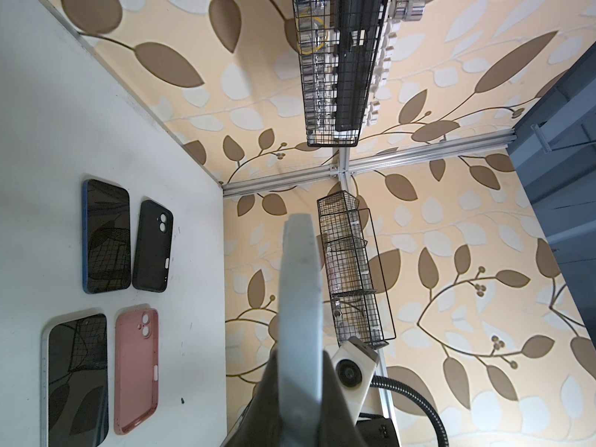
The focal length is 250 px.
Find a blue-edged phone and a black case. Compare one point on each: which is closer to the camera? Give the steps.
Blue-edged phone: pixel (105, 199), depth ~ 36.4 cm
Black case: pixel (150, 275), depth ~ 43.1 cm
Comparison: 36.4 < 43.1
Closer to the camera: blue-edged phone
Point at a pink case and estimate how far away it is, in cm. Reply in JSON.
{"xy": [135, 348], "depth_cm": 38.1}
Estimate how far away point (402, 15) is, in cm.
26.3
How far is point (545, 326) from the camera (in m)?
0.640
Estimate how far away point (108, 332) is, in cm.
34.5
